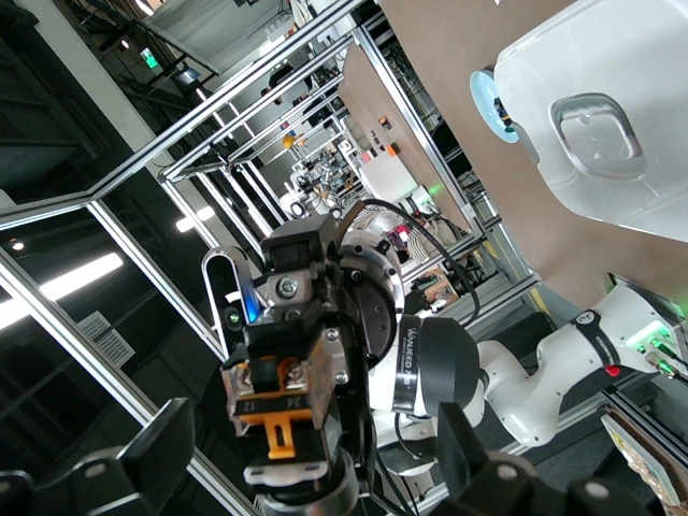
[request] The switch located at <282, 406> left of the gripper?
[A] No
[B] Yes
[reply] B
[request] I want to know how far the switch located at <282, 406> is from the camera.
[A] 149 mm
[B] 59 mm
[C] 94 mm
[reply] A
